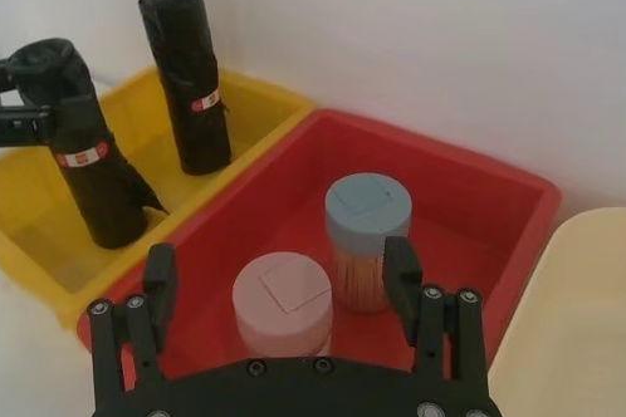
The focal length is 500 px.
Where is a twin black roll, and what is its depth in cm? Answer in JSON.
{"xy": [174, 11], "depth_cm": 35.1}
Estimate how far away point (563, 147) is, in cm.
31.2
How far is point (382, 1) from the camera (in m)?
0.34
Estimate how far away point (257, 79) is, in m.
0.45
